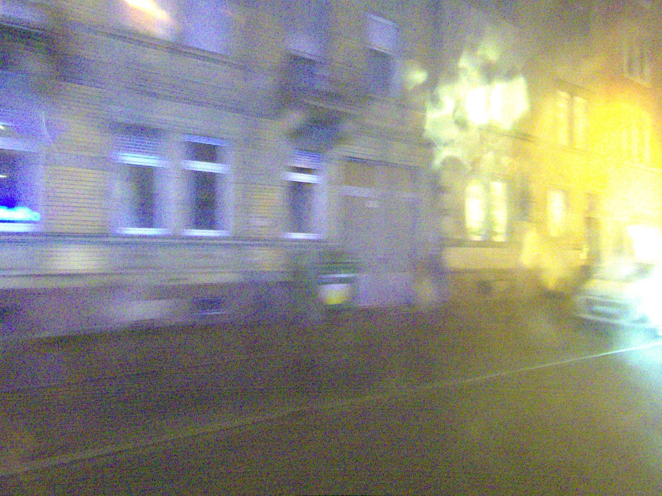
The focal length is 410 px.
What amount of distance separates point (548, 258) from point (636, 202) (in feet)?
21.0

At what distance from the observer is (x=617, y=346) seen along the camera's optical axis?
24.3 feet

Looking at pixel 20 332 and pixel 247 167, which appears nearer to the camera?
pixel 20 332

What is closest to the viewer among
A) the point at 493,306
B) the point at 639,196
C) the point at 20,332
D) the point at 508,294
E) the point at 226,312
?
the point at 20,332

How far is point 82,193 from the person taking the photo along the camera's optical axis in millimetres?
7400

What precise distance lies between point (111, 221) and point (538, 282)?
12.6 meters

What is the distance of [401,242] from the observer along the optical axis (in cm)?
1124

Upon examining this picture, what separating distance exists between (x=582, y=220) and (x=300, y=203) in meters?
11.3

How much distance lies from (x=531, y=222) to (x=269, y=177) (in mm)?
8985

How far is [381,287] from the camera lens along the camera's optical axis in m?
10.9

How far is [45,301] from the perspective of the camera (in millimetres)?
7036

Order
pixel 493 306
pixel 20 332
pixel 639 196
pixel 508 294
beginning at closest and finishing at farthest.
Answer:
pixel 20 332 → pixel 493 306 → pixel 508 294 → pixel 639 196

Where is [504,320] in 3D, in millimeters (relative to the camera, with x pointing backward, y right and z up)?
(-8771, 3804, -1526)

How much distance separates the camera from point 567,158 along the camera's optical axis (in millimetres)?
14533

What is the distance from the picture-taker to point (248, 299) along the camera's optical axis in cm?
866

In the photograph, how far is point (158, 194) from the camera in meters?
8.59

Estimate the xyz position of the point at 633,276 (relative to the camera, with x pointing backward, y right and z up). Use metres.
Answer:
(-8.23, 6.28, -0.56)

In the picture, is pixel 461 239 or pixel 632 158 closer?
pixel 461 239

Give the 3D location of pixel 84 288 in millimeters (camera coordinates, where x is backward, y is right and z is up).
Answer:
(-7338, -4344, -684)

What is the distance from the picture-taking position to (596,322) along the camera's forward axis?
8369 mm

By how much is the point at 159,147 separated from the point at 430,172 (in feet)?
22.5

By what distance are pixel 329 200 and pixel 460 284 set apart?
4646 mm

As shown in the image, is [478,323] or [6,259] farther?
[478,323]
